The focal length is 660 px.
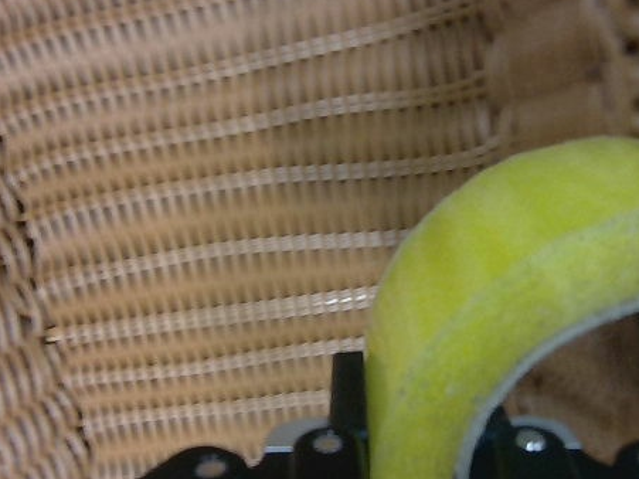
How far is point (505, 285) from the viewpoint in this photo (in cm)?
9.8

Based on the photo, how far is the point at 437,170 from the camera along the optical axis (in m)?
0.23

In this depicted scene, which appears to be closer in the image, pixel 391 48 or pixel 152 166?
pixel 391 48

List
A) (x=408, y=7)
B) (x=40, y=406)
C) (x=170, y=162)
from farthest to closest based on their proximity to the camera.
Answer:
(x=40, y=406) → (x=170, y=162) → (x=408, y=7)

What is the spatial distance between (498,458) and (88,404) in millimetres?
210

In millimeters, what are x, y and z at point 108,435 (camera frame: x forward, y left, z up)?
(277, 86, -80)

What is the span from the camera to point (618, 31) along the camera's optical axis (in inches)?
5.97

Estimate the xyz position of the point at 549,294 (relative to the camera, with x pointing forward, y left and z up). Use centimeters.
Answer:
(9.7, -3.4, -0.8)

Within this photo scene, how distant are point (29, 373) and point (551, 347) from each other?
0.726 ft

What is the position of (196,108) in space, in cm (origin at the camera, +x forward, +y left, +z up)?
(23.6, 4.3, 4.6)

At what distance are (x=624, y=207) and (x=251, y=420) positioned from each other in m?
0.20

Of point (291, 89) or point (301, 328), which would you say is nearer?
point (291, 89)

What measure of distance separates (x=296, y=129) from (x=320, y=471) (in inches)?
5.90

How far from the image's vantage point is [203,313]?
0.26m

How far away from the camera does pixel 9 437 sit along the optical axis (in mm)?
257

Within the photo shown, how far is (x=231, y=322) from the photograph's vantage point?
25.6cm

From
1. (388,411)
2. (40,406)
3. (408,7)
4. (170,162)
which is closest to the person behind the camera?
(388,411)

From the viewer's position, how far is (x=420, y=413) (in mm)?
105

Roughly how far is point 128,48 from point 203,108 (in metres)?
0.03

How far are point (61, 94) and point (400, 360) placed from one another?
0.18 metres

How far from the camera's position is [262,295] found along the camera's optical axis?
0.827ft

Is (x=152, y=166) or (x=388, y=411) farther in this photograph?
(x=152, y=166)

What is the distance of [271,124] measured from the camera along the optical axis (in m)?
0.23
